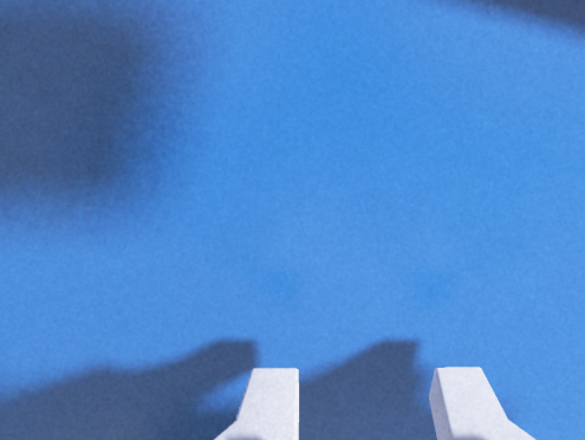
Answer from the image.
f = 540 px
Q1. How much distance separates the camera from the tray located at (306, 214)? Give it in inches. Digits only.
A1. 3.7

Q2. How much distance separates the camera from the spot at (142, 241)? Give it in inches. Digits only.
A2. 3.9

Q3. How much distance separates the camera from the spot at (60, 115)? Give it in inches. Digits only.
A3. 3.4

Q4. How much distance separates the camera from the spot at (327, 429)? Give it in inches. Digits only.
A4. 5.3

Q5. How much distance separates the camera from the spot at (559, 193)? Give it in inches. Digits only.
A5. 3.5

Q6. How much distance separates the camera from the spot at (535, 357)? Give it in inches. Digits only.
A6. 4.5

